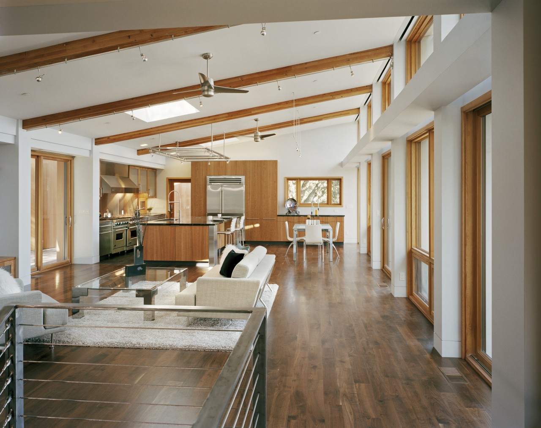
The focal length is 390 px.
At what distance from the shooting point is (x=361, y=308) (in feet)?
16.2

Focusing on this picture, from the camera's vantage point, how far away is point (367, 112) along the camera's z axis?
9.05 metres

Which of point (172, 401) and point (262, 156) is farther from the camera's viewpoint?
point (262, 156)

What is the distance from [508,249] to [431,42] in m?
2.98

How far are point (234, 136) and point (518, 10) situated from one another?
687 centimetres

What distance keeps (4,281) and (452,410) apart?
3.71 metres

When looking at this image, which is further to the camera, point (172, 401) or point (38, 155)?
point (38, 155)

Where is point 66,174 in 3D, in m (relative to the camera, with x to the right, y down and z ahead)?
(-4.28, -0.84, 8.19)

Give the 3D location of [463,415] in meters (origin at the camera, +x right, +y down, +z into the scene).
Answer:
(1.24, 1.29, 2.49)

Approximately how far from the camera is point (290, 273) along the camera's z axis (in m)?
7.25

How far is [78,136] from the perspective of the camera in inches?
309

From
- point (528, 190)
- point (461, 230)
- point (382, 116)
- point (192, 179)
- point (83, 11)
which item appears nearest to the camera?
point (528, 190)

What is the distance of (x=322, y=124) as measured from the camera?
1163 centimetres

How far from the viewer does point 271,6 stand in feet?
6.34

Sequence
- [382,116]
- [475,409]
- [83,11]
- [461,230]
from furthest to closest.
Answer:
[382,116]
[461,230]
[475,409]
[83,11]

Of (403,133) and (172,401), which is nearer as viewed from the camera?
(172,401)

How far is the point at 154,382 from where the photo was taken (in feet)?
9.69

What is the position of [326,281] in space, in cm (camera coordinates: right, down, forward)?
(95, 114, 658)

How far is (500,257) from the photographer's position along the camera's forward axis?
190 cm

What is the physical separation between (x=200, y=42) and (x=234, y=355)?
4.02 metres

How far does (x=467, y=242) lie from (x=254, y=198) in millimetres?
8767

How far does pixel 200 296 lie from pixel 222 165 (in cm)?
818

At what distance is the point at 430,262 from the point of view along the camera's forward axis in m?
4.42
